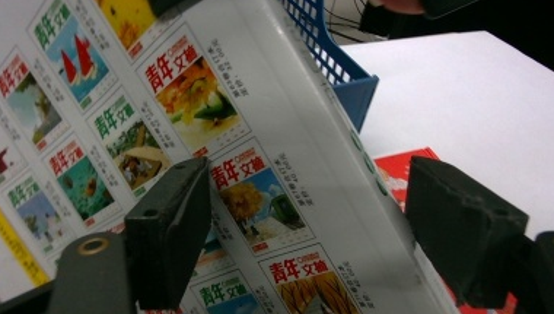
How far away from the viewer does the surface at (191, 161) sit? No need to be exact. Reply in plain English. Depth: 87 millimeters.
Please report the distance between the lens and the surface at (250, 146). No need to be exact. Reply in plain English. About 83 millimeters from the camera.
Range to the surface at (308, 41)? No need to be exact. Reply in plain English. The camera is 422 millimeters from the surface at (308, 41).
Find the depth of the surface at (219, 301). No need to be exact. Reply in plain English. 111 millimeters from the camera.
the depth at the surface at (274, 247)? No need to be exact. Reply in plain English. About 91 millimeters from the camera.
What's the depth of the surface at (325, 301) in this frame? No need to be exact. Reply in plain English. Close to 91 millimeters.
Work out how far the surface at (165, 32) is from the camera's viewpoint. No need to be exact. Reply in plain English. 81 millimeters from the camera.
